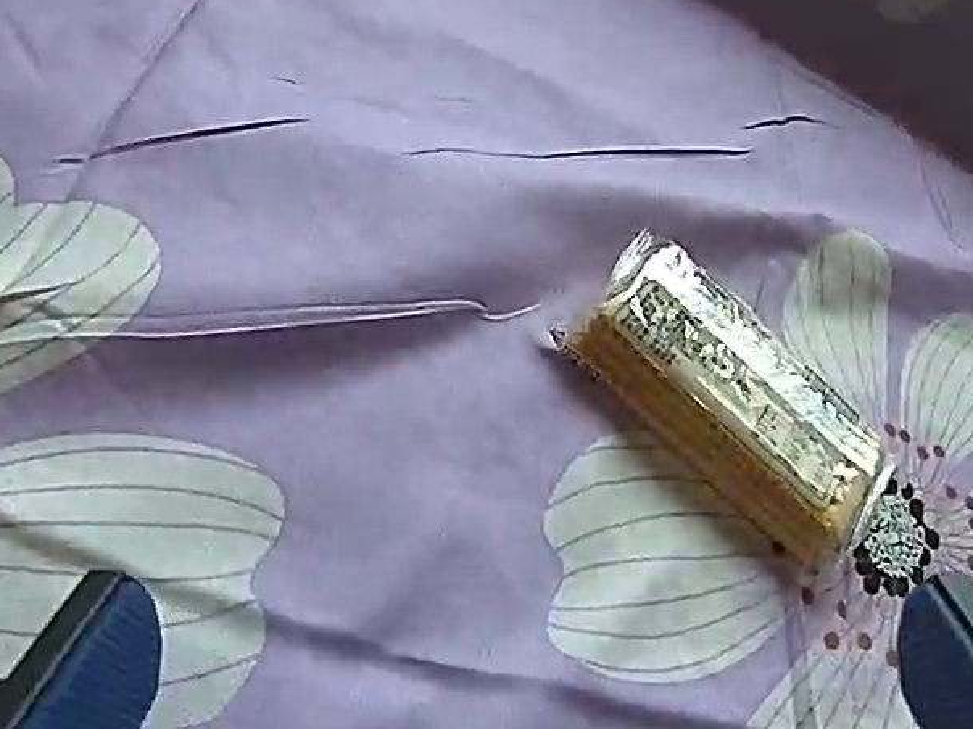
Prompt: one word, left or right: which side of the purple flowered cloth at 379,68 is the yellow cracker pack on in the picture?
Response: right

Prompt: Toward the yellow cracker pack in the image: is the purple flowered cloth at 379,68 moved up or down?
Response: down

